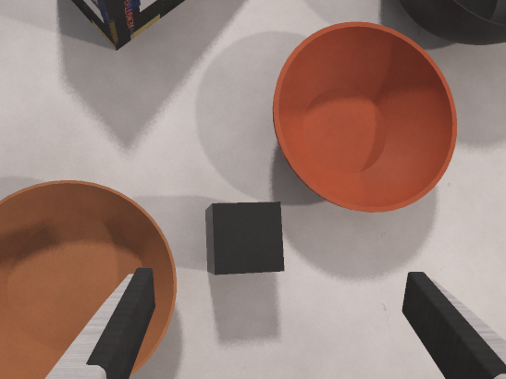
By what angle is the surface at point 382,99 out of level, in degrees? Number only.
36
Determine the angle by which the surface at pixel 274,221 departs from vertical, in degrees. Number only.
90
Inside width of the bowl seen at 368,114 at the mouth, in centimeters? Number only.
10.1
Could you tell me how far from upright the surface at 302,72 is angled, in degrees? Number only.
41
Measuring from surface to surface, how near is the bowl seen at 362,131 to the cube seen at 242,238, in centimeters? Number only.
1.7
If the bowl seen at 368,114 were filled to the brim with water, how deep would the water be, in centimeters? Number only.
2.9
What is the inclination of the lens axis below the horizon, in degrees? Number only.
75
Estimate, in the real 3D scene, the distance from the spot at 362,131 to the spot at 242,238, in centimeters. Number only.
10.9
